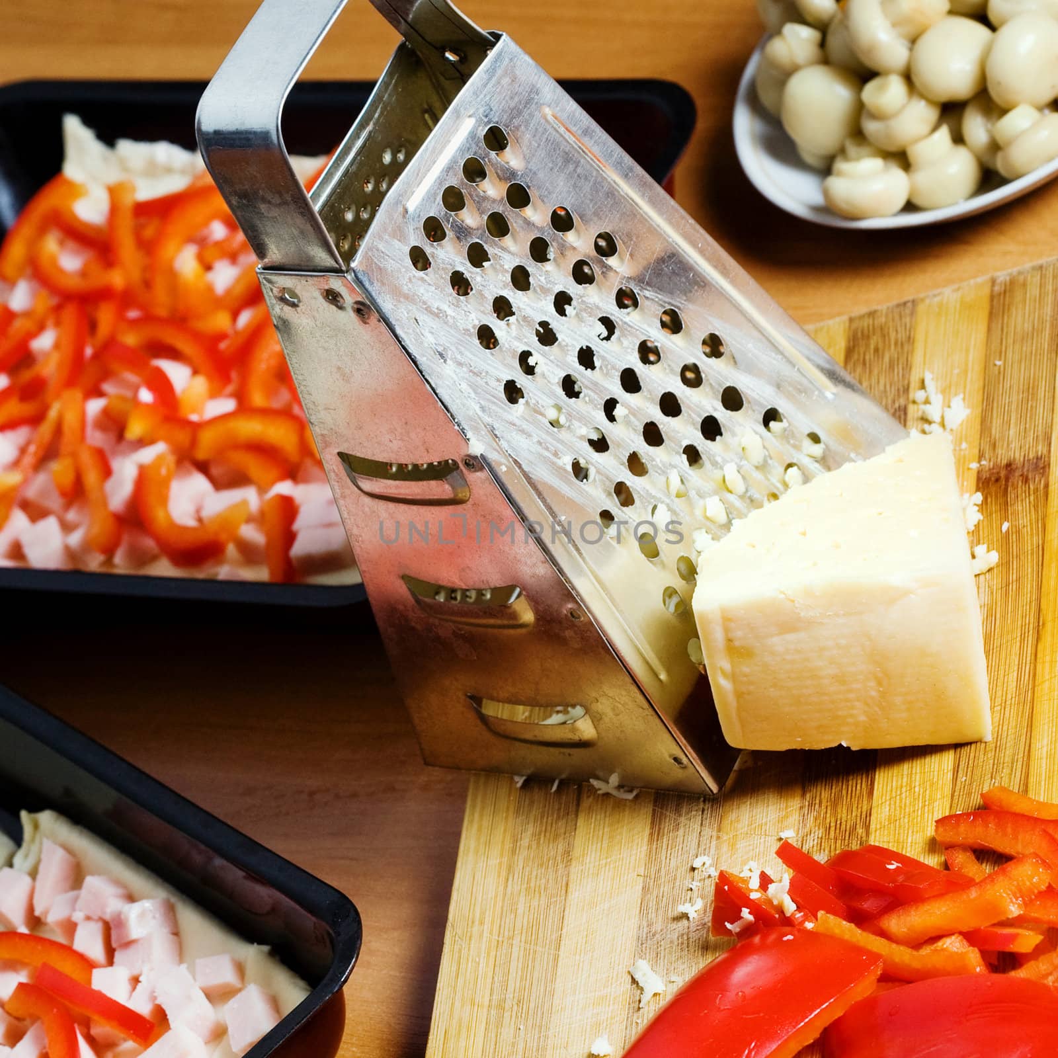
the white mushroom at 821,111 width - 26 mm
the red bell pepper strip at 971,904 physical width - 10 mm
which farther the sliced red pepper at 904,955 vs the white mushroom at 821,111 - the white mushroom
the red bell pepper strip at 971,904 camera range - 447 mm
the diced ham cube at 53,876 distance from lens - 554 mm
